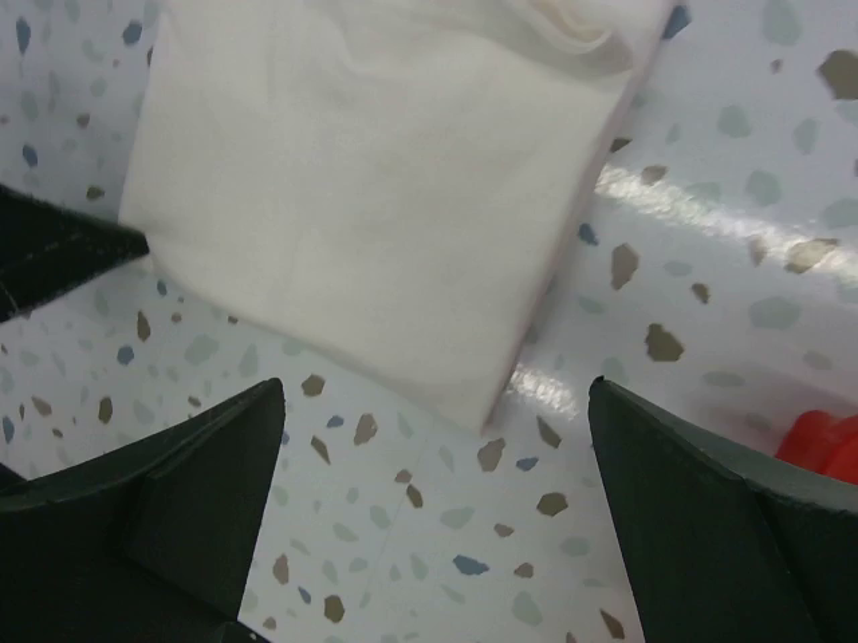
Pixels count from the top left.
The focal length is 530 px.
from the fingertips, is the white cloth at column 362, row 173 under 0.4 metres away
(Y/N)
Y.

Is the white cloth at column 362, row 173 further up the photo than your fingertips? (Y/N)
Y.

